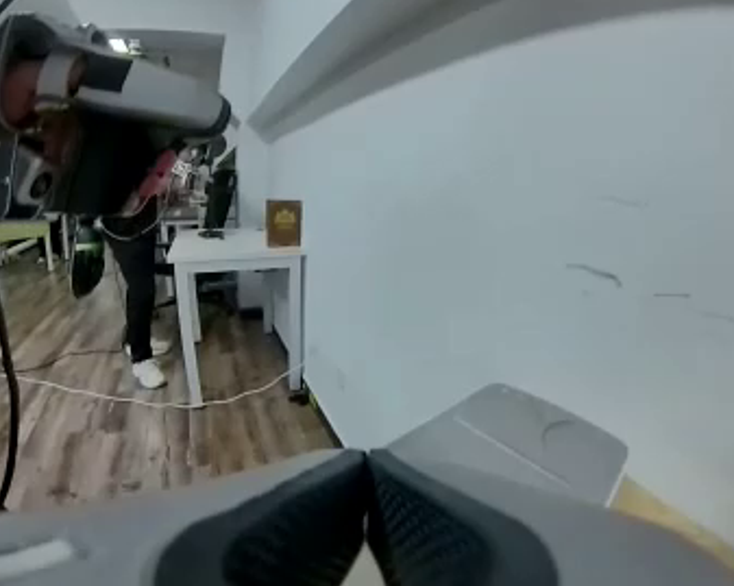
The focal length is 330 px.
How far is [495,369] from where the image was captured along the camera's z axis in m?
0.59

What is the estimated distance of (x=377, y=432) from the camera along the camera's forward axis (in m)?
1.01

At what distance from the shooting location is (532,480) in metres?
0.28

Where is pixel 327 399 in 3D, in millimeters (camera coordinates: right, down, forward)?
(-166, 453, 1351)

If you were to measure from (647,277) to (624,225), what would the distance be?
0.08 m

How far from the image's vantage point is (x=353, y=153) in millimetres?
1022

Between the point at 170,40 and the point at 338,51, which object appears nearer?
the point at 338,51

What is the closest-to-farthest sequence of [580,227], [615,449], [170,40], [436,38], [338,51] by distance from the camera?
[615,449]
[580,227]
[436,38]
[338,51]
[170,40]

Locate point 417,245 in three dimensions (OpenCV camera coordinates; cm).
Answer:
(12.0, -11.5, 77.6)

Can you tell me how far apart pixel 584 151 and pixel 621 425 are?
402 mm

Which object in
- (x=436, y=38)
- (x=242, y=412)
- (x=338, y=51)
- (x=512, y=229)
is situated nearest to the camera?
(x=512, y=229)

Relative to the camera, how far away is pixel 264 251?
1.41 metres

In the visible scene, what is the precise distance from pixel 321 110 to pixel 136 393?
156.3cm

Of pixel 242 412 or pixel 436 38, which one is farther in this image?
pixel 242 412

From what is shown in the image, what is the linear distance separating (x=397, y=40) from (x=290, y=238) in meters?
0.99

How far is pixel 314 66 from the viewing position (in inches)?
41.66

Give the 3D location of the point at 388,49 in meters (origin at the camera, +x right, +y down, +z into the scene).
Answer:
(0.062, -0.690, 0.797)

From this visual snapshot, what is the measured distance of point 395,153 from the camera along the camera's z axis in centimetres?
82.2

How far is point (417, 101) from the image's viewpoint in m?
0.72

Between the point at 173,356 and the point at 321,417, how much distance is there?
37.91 inches

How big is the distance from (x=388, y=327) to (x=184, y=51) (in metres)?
2.40

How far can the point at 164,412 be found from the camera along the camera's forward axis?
1.30m

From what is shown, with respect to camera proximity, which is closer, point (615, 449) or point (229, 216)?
point (615, 449)
